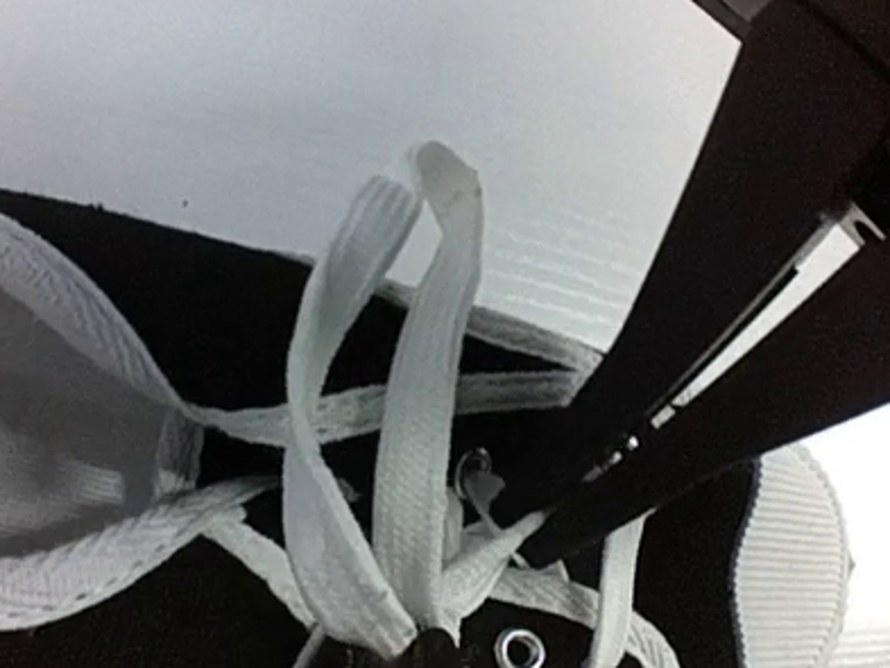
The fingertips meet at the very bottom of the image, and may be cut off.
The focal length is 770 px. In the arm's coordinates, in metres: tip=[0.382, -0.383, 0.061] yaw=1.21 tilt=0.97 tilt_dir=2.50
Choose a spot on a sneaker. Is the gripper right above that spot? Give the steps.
Sneaker: pixel (53, 476)
Spot straight below the gripper: (388, 664)
Gap right in the picture ~ -0.046 m
Gap up in the picture ~ 0.024 m
Picture right, in the arm's axes = (cos(yaw), sin(yaw)) = (cos(1.21), sin(1.21)) = (0.353, 0.936)
Picture up, in the arm's axes = (-sin(yaw), cos(yaw)) = (-0.936, 0.353)
Move = gap right * picture right + gap up * picture up = -0.046 * (0.353, 0.936) + 0.024 * (-0.936, 0.353) = (-0.039, -0.035) m
Target = tip + move = (0.382, -0.383) + (-0.039, -0.035) = (0.343, -0.418) m
Distance to move = sqrt((-0.039)**2 + (-0.035)**2) = 0.052 m
Lined up (within 0.02 m)? 0.052 >= 0.02, so no
